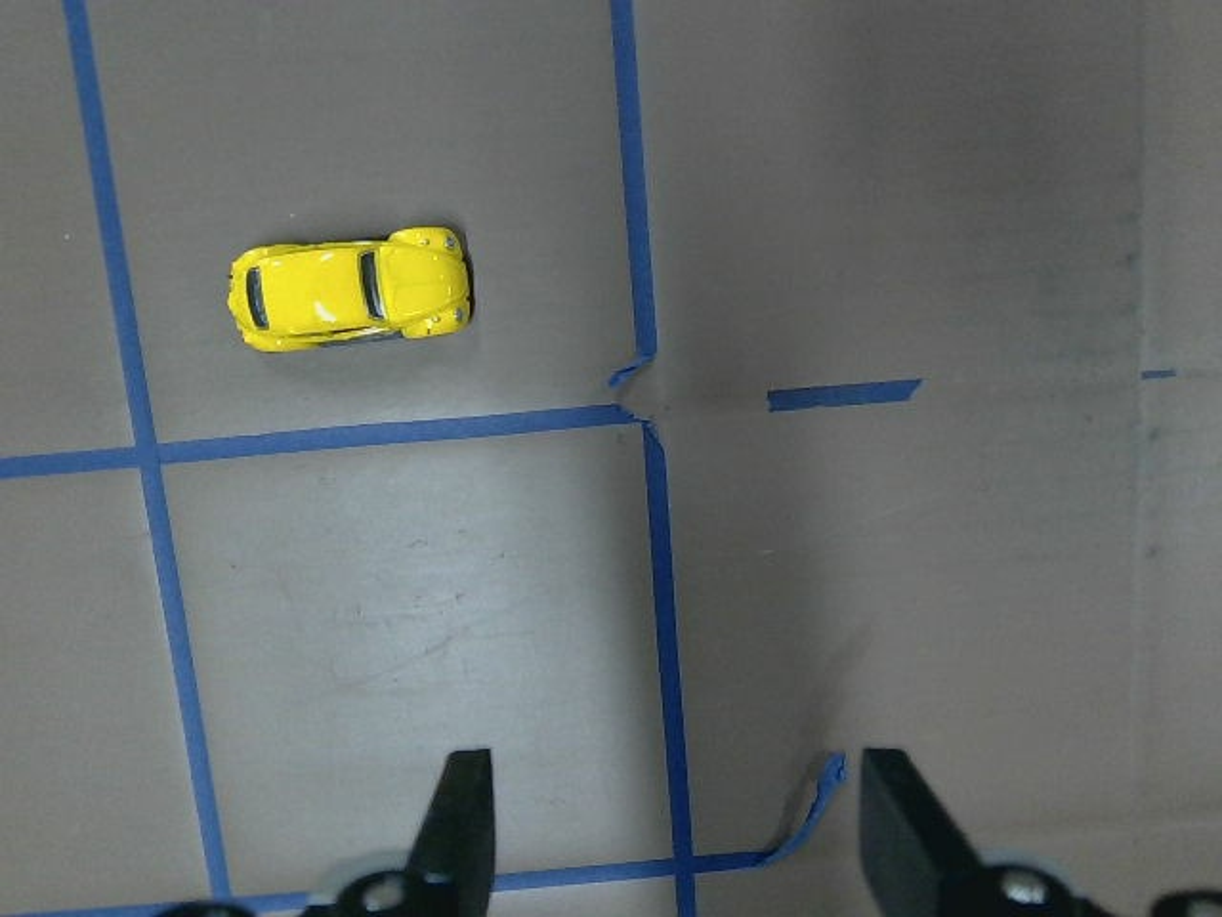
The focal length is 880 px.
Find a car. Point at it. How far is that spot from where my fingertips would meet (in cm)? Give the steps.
Where the fingertips would meet: pixel (684, 779), depth ≈ 16.0 cm
Car: pixel (298, 297), depth ≈ 37.9 cm
Ahead = object depth − fingertip depth = 37.9 − 16.0 = 21.9 cm
Right of the fingertips ≈ -14.9 cm
Down from the fingertips ≈ -12.7 cm
Straight-line distance = √(ahead² + right² + down²) = √(21.9² + (-14.9)² + (-12.7)²) = 29.4 cm
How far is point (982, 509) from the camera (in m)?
0.44
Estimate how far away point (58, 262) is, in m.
0.41
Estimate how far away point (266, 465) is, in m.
0.42
